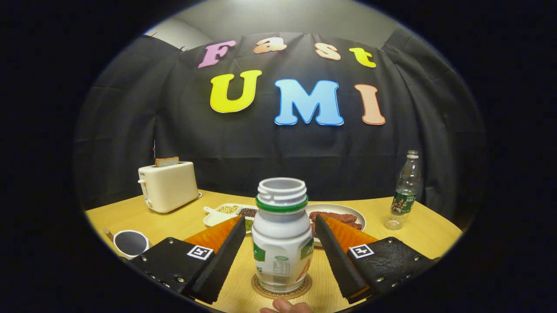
<question>what is distance of the bread slice @ (166, 161) to the camera
[cm] Number only.</question>
<answer>39.8</answer>
<question>distance camera the spot at pixel (318, 58)
[cm] Number only.</question>
<answer>63.3</answer>
<question>For this photo, is the spot at pixel (314, 209) or the spot at pixel (303, 114) closer to the camera?</question>
<answer>spot at pixel (314, 209)</answer>
<question>Depth estimate for the spot at pixel (308, 64), please. [cm] Number only.</question>
<answer>64.6</answer>
<question>If I'm looking through this camera, how far away is the spot at pixel (340, 138)? [cm] Number only.</question>
<answer>67.2</answer>
<question>I'd like the distance from the camera to the spot at pixel (225, 171). [cm] Number only.</question>
<answer>75.2</answer>
<question>The bread slice @ (166, 161) and the spot at pixel (289, 61): distance? [cm] Number only.</question>
<answer>87.6</answer>
